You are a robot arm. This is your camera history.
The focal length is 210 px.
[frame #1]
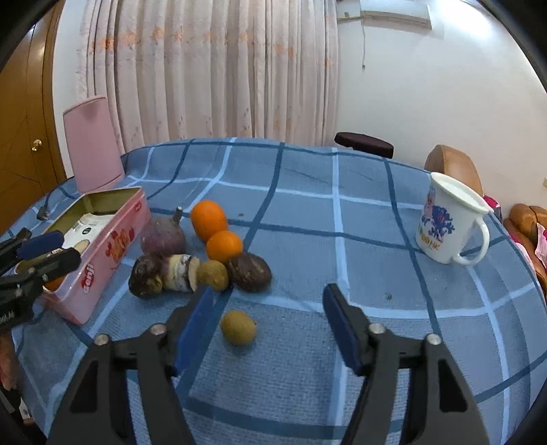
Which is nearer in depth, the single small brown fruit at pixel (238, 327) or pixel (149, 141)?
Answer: the single small brown fruit at pixel (238, 327)
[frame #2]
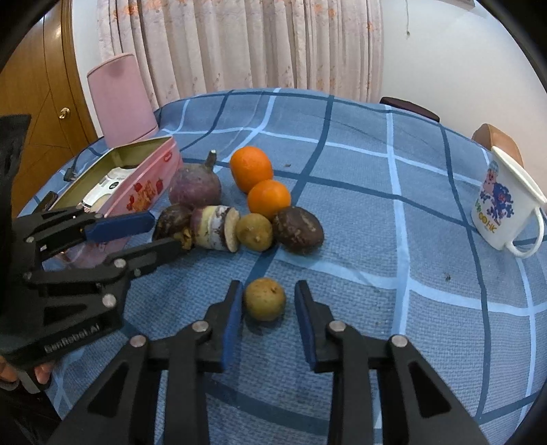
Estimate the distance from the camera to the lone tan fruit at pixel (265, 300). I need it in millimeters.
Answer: 106 millimetres
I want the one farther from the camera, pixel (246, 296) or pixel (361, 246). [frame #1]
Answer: pixel (361, 246)
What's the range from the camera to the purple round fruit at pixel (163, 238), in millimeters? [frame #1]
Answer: 181 millimetres
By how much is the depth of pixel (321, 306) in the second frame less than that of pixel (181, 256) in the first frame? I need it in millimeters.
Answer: 79 millimetres
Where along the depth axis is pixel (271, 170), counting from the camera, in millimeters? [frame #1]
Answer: 366 millimetres
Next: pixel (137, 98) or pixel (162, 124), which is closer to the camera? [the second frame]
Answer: pixel (137, 98)
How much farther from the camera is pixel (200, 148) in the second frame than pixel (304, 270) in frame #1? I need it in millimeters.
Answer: 98 millimetres
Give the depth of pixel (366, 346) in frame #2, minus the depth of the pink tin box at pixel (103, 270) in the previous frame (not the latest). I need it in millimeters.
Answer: -103 millimetres
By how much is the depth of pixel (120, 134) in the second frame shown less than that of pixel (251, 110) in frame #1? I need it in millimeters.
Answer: 968 millimetres
